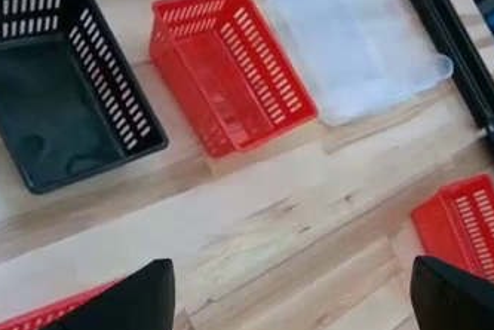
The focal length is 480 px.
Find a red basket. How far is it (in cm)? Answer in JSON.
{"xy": [220, 60], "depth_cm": 50.7}
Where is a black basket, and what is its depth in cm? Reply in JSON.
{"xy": [34, 42], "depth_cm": 40.7}
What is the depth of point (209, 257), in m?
0.432
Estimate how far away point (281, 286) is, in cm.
46.2
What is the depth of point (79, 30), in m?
0.408
